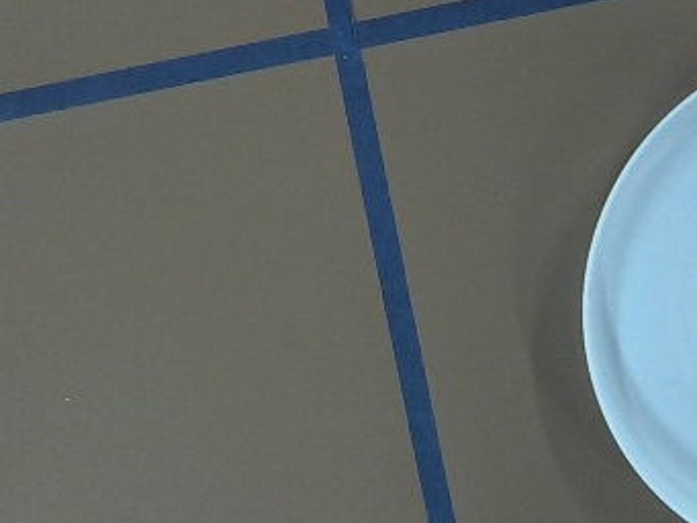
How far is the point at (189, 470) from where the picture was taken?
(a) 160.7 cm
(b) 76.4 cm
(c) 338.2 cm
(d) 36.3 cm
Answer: (d) 36.3 cm
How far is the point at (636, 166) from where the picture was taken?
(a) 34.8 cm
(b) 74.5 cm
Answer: (a) 34.8 cm
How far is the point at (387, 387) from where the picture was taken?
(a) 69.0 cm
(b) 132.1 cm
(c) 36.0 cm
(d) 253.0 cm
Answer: (c) 36.0 cm
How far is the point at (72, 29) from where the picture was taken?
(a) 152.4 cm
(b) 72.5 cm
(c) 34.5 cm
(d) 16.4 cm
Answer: (c) 34.5 cm
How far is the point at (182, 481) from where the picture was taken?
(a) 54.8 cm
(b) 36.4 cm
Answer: (b) 36.4 cm
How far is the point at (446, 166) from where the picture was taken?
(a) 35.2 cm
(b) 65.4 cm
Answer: (a) 35.2 cm
